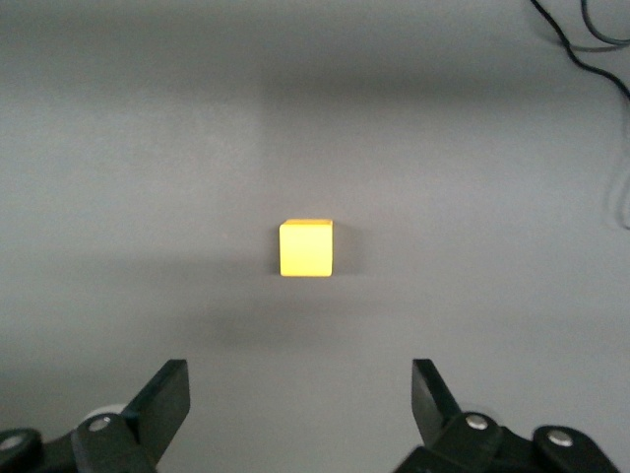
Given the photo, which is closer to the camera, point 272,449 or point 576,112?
point 576,112

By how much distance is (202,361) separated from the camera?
0.442 meters

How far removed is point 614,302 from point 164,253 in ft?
1.632

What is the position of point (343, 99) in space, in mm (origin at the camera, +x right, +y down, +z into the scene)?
(26, -143, 393)

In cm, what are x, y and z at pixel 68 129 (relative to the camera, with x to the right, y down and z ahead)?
(-27.0, -11.7, 40.9)

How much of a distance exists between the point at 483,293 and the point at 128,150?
0.417 m

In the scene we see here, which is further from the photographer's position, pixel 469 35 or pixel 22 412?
pixel 22 412

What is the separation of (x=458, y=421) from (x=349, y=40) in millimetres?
374

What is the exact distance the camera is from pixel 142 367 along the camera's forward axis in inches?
17.55

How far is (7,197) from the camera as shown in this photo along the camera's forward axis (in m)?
0.422

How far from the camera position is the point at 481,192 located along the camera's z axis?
1.314 feet

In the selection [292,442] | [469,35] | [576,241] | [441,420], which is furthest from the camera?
[292,442]

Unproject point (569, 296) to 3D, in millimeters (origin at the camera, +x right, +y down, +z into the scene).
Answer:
(275, 63, 413)

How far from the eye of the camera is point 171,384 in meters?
0.136

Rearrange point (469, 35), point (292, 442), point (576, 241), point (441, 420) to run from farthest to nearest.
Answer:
1. point (292, 442)
2. point (576, 241)
3. point (469, 35)
4. point (441, 420)

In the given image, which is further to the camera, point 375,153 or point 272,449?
point 272,449

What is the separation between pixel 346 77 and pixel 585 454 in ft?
1.217

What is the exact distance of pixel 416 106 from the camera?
391 millimetres

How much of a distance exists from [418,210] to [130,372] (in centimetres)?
38.2

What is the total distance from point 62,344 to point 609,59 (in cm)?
66.9

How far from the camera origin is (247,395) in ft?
1.462

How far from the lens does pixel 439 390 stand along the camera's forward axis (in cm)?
12.3

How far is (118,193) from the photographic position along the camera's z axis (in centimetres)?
41.7
